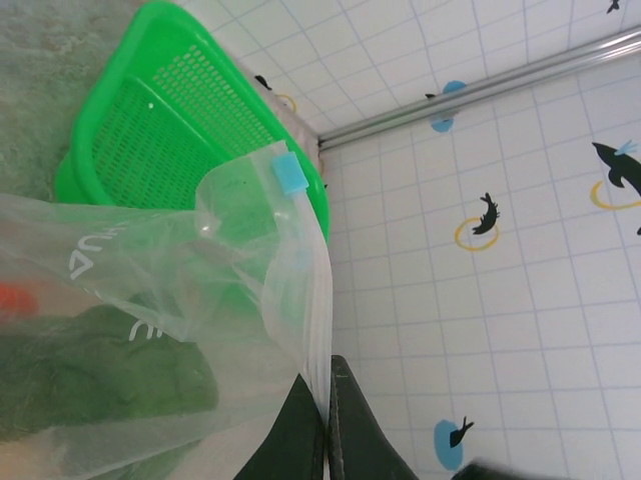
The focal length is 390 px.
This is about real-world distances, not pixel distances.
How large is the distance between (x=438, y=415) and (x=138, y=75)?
2.375 ft

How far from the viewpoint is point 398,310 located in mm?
801

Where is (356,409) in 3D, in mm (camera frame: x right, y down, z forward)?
(6, 29, 67)

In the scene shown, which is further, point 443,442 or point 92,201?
point 443,442

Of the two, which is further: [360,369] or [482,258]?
[360,369]

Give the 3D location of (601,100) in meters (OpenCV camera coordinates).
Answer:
(0.513, -0.258, 0.706)

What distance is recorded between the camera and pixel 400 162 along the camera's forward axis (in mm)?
868

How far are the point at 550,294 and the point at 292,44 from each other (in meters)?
0.623

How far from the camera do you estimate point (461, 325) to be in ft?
2.424

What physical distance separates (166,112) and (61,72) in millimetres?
123

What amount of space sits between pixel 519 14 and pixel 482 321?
20.80 inches

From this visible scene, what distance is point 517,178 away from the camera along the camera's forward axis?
74.7cm

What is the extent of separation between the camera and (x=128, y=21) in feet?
1.527

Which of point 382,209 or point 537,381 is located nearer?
point 537,381

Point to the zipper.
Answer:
(316,300)

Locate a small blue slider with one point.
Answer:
[290,173]

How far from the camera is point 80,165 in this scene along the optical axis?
0.916 ft

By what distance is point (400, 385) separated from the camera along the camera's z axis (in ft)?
2.516

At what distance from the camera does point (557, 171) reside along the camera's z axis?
2.352 ft
